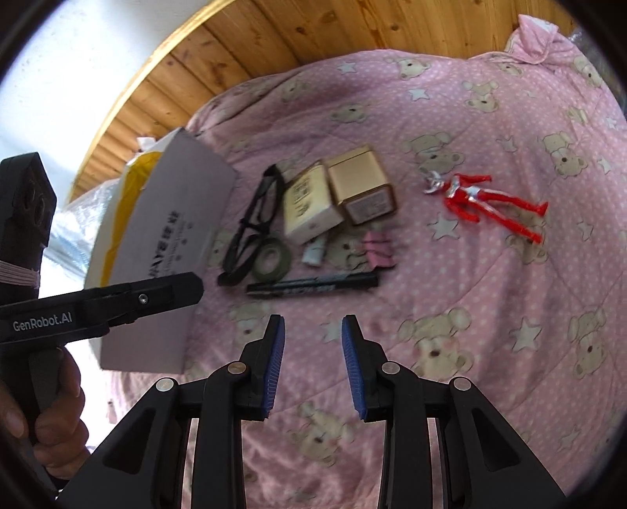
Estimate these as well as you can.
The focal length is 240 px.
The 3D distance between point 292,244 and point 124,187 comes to 373 millimetres.
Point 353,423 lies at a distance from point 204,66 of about 550 millimetres.
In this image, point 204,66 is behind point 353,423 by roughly 134 millimetres.
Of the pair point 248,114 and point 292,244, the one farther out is point 248,114.
